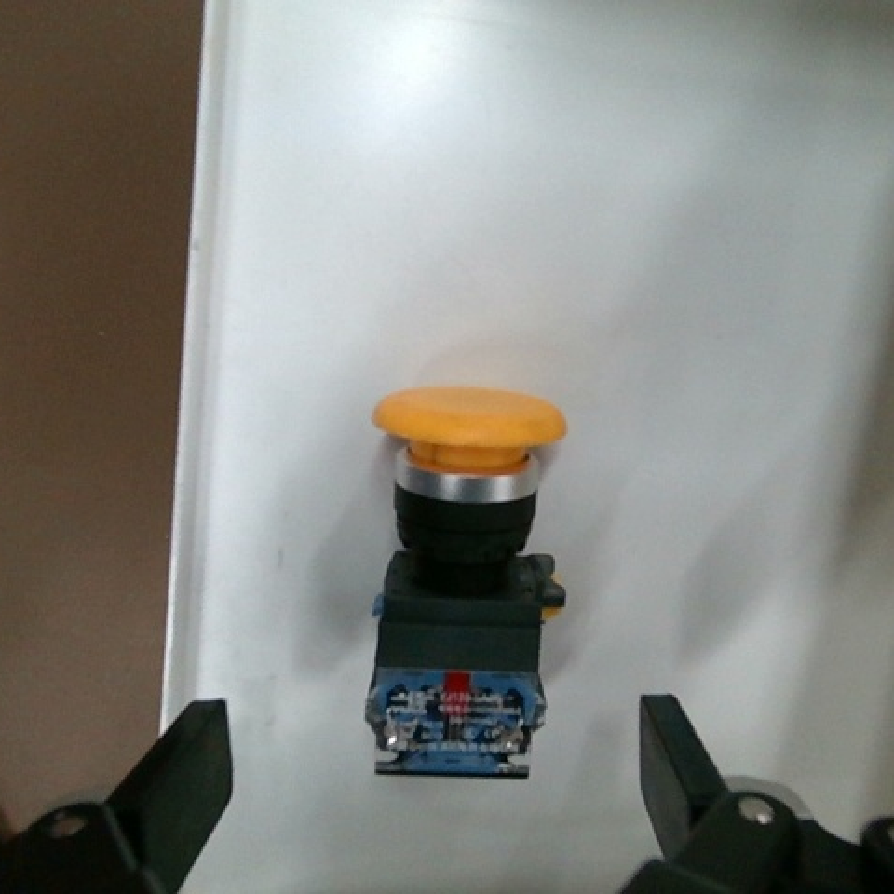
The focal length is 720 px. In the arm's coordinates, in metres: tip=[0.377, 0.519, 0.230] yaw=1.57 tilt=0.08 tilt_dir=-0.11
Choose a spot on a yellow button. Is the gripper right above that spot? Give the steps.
Yellow button: at (460, 429)
Where the gripper would land: (435, 712)
Error right in the picture ~ 0.007 m
Error up in the picture ~ 0.065 m
Picture right, in the arm's axes = (cos(yaw), sin(yaw)) = (cos(1.57), sin(1.57)) = (0.001, 1.000)
Picture up, in the arm's axes = (-sin(yaw), cos(yaw)) = (-1.000, 0.001)
Move = error right * picture right + error up * picture up = 0.007 * (0.001, 1.000) + 0.065 * (-1.000, 0.001) = (-0.065, 0.007) m
Goal = tip + move = (0.377, 0.519) + (-0.065, 0.007) = (0.312, 0.526) m
Length of the move = sqrt((-0.065)**2 + 0.007**2) = 0.065 m
Lined up (within 0.02 m)? 0.065 >= 0.02, so no
